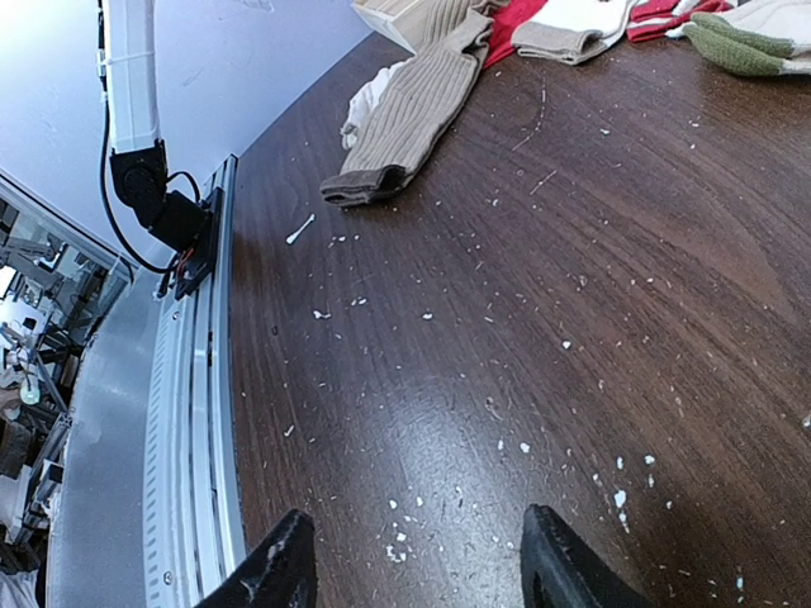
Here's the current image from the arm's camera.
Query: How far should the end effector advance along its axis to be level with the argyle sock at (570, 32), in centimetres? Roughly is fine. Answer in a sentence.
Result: Ignoring sideways offset, the argyle sock at (570, 32) is ahead of the fingertips along the approach axis by 22 cm.
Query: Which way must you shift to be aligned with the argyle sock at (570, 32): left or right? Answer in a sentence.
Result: In the photo, the argyle sock at (570, 32) is found to the right of the gripper.
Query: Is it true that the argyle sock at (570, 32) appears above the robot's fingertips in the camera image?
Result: Yes.
